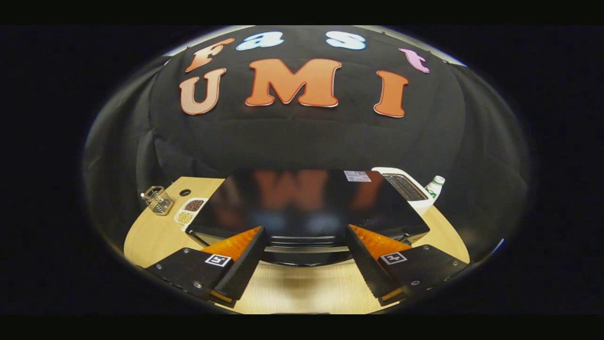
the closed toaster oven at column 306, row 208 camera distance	21.5 centimetres
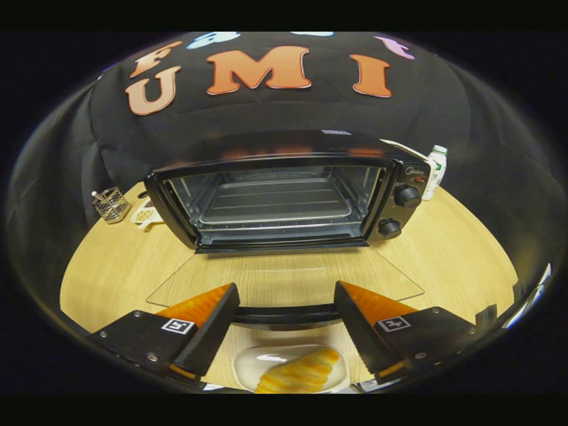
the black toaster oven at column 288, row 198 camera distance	34.1 centimetres
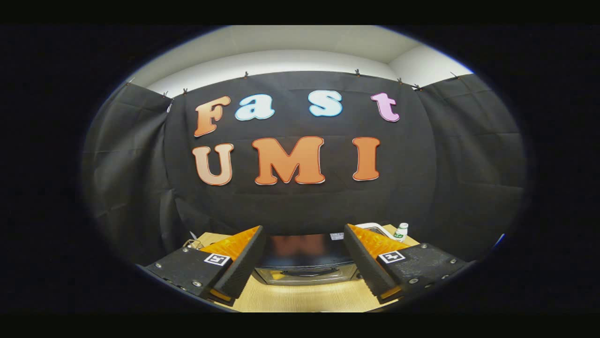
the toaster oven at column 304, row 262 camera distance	39.4 centimetres
